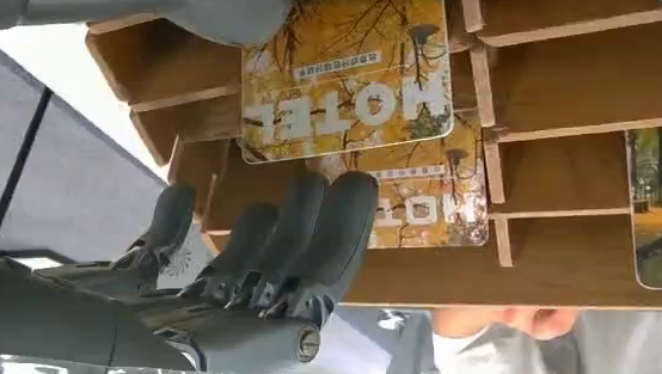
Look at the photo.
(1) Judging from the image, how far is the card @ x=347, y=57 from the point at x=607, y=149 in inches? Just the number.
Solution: 3.1
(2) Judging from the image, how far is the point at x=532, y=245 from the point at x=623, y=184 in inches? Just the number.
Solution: 1.4
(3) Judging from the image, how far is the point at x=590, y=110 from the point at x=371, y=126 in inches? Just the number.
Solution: 2.1
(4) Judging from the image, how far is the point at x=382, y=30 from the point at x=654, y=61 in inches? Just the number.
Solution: 2.6
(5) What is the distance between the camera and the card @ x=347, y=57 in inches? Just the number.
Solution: 5.1
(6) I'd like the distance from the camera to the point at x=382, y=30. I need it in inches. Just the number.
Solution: 5.1
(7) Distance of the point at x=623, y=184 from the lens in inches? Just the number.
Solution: 5.7
